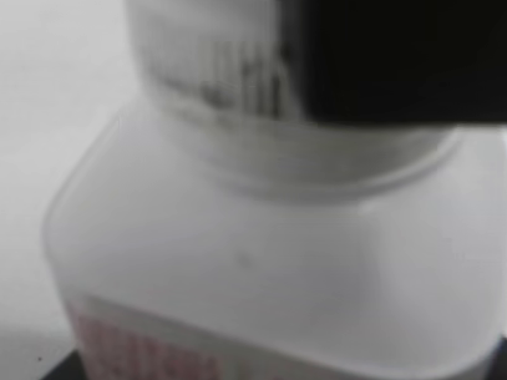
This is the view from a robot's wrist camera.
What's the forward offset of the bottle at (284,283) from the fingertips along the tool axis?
3.3 centimetres
